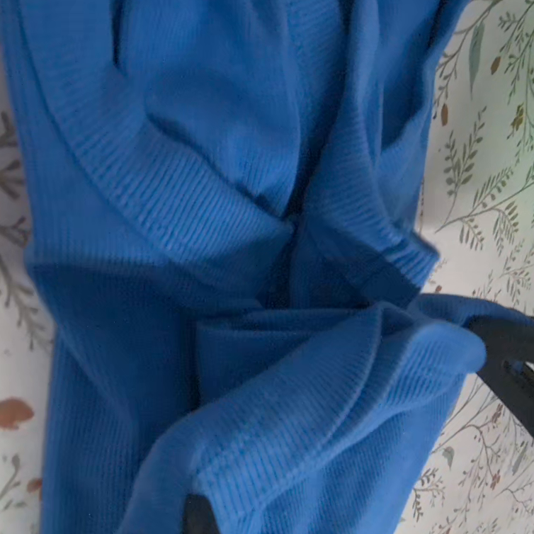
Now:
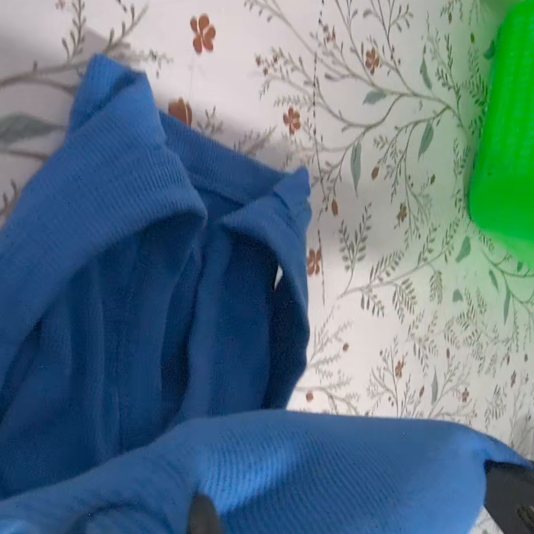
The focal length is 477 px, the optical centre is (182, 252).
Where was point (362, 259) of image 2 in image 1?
[468, 181]
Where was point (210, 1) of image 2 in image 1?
out of view
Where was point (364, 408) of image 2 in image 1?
hidden
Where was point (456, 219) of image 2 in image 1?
out of view
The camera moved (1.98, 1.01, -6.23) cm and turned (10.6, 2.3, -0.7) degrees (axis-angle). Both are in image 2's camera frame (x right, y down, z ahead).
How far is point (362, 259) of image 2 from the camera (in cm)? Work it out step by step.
Same point in image 1: (468, 181)
Lens distortion: small
With the camera's turn undone = (468, 181) rotated by (-10.6, -2.3, 0.7) degrees = (440, 274)
Shift in x = 440 - 362 = 78 px
Pixels from centre = 440 - 182 = 258 px
Depth = (focal length * move right - pixels from centre * move ahead) / shift = (477 * 1.98 - 258 * (-6.23)) / 78 = (944.46 - (-1607.34)) / 78 = 2551.8 / 78 = 32.7 cm
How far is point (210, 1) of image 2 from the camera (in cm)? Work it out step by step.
Same point in image 1: out of view, so can't triangulate
Depth ≈ 22.8 cm
